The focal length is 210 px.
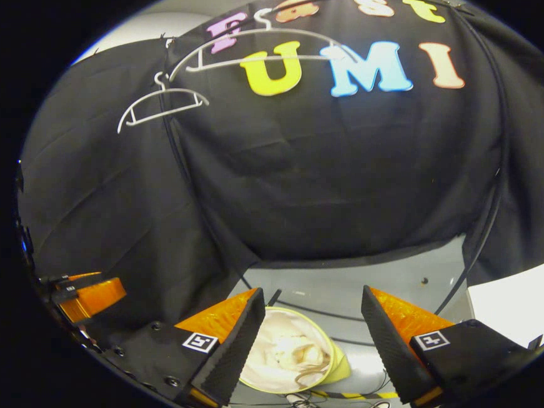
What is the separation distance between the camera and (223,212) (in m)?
1.277

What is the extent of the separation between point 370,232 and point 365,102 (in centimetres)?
83.8

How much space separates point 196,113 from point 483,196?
1.723 metres

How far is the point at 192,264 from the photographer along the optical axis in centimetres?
123.2

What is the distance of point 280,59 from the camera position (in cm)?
68.5

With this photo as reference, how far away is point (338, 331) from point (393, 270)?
60.2 centimetres

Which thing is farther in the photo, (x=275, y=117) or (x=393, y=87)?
(x=275, y=117)

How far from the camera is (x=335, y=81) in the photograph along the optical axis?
670 millimetres

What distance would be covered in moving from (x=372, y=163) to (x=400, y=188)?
0.225 meters

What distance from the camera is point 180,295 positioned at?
1.106 m

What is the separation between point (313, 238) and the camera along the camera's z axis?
4.014 feet

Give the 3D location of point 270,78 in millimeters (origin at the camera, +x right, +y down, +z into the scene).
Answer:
(-45, -661, 760)

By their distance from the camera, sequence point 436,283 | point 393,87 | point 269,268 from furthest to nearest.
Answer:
point 269,268 → point 436,283 → point 393,87

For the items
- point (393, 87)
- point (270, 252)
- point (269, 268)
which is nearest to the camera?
point (393, 87)

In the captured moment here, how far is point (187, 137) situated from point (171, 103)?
0.290 metres

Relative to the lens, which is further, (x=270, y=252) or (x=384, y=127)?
(x=270, y=252)

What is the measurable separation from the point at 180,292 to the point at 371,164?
1431mm

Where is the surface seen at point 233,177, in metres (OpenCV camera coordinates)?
(-0.221, -0.169, 1.098)

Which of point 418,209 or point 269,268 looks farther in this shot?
point 269,268

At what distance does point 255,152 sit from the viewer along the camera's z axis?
98.0 centimetres

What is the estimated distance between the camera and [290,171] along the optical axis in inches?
39.04

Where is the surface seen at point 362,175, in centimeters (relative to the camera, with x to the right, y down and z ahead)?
(43.6, -16.3, 88.9)

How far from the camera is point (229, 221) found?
1.315m
